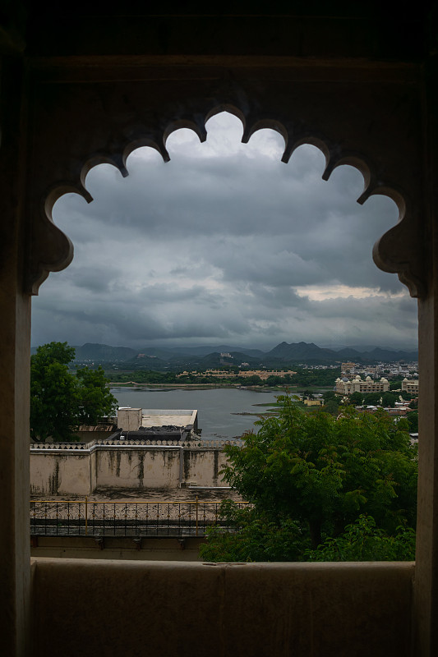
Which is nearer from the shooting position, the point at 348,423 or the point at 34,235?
the point at 34,235

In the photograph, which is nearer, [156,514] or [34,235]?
[34,235]

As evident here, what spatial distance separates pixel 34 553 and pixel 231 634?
13181 millimetres

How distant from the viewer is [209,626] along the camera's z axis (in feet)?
6.85

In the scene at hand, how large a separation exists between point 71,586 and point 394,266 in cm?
216

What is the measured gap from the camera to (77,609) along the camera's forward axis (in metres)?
2.11

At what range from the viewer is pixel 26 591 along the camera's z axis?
2045mm

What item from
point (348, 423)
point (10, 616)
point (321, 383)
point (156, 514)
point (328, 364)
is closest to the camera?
point (10, 616)

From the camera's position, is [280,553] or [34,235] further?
[280,553]

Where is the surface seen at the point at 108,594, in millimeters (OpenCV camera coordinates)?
(-532, 1288, 2113)

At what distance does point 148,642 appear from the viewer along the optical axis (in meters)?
2.08

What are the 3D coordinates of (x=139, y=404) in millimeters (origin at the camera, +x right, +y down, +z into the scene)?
(-11527, 10992, 63250)

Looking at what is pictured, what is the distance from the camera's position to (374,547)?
425 centimetres

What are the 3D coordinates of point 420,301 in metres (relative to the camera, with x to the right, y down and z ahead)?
(0.94, -0.13, 2.05)

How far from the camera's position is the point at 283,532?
20.9 ft

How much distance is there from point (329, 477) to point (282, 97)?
18.0 ft

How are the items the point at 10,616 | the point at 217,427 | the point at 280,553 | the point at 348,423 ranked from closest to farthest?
the point at 10,616 → the point at 280,553 → the point at 348,423 → the point at 217,427

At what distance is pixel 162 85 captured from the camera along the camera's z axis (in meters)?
2.09

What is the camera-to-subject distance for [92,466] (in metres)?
15.9

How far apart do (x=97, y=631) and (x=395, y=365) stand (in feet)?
165

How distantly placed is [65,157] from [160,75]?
0.60m

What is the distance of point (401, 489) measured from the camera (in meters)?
7.60

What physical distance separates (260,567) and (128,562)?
0.66m
